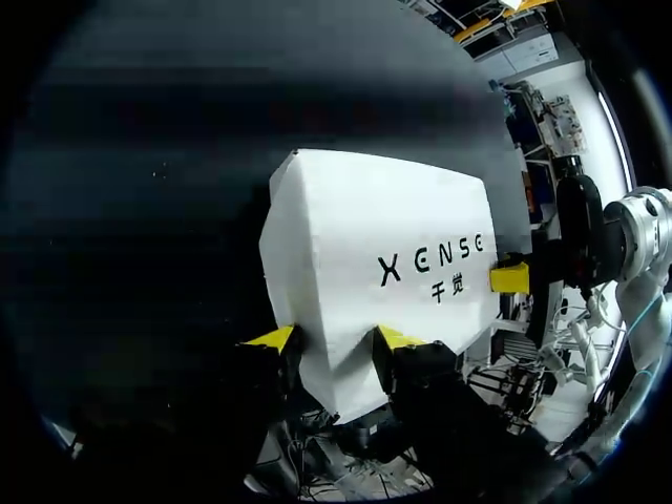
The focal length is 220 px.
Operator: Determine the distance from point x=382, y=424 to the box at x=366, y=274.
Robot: Somewhere around 970 mm.
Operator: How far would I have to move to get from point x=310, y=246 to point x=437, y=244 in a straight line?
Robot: They're about 84 mm apart.
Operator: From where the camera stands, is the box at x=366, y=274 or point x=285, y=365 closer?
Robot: Should be point x=285, y=365.
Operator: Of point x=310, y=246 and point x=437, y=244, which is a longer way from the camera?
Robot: Farther: point x=437, y=244
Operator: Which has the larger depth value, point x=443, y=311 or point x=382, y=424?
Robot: Point x=382, y=424 is further away.
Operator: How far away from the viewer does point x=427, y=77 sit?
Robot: 232 mm.
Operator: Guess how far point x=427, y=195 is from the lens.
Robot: 130 mm, roughly.
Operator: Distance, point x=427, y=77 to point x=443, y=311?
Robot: ~312 mm
